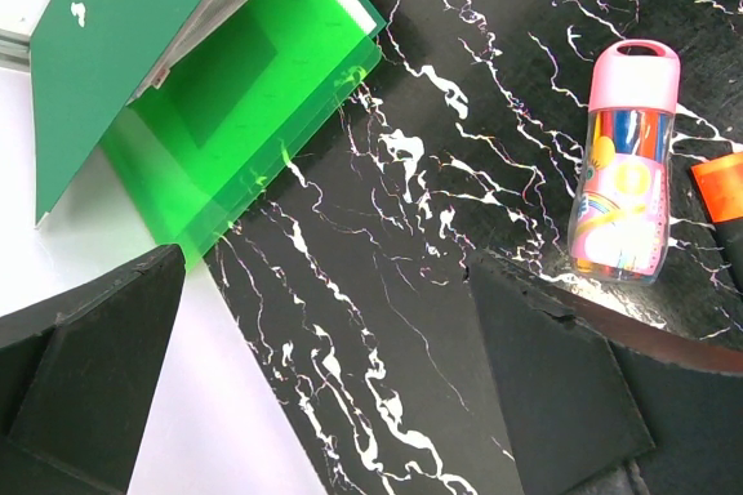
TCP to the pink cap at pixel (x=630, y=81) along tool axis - 14.0 cm.
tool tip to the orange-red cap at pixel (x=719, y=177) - 23.7 cm.
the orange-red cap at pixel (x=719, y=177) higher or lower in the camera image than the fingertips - Higher.
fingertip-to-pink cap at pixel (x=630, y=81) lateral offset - Right by 16.2 cm.
